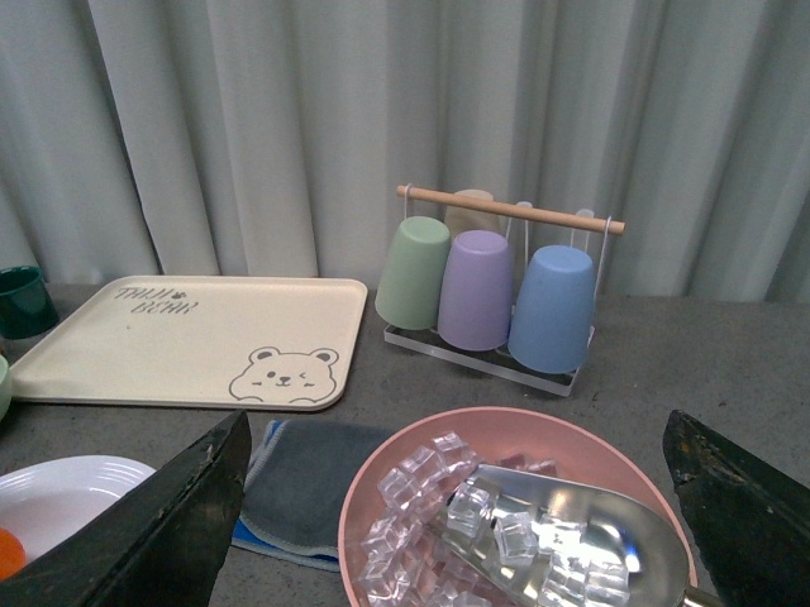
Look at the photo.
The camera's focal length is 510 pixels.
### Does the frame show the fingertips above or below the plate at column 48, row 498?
above

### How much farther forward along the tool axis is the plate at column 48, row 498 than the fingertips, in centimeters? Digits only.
19.6

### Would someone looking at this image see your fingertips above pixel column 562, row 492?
yes

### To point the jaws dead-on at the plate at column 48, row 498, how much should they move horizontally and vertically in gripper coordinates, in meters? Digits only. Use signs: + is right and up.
-0.298, -0.265

